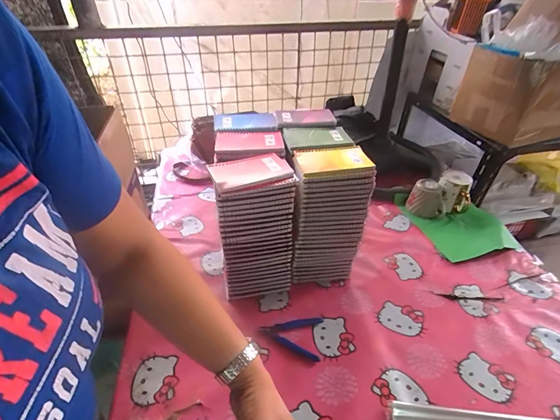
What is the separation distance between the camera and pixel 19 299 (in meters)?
0.203

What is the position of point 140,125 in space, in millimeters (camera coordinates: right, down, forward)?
(-480, -289, 1108)

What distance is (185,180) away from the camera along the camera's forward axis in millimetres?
1024

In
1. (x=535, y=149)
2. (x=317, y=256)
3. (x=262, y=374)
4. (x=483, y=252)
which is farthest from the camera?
(x=535, y=149)

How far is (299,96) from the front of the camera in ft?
3.961

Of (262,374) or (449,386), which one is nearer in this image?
(262,374)

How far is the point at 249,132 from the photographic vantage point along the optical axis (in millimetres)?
676

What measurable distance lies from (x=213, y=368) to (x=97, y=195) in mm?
240

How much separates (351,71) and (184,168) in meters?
0.690

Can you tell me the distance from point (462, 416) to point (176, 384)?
455 mm

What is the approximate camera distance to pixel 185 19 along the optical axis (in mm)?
1839

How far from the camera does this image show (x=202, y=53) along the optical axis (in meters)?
1.027

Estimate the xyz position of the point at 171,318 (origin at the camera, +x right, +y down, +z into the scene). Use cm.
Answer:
(-13.3, 13.3, 39.5)

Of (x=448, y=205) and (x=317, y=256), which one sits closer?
(x=317, y=256)

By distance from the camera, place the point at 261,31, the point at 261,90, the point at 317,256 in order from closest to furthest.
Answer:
the point at 317,256, the point at 261,31, the point at 261,90

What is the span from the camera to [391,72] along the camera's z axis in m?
0.941

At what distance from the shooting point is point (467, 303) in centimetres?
66.6

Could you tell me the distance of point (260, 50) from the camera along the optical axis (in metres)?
1.064

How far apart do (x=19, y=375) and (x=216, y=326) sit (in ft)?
0.714

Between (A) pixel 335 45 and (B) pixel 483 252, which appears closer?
(B) pixel 483 252

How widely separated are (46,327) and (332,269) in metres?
0.551

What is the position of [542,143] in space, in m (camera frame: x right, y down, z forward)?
(0.716, -0.181, 0.881)

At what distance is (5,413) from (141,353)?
1.398ft
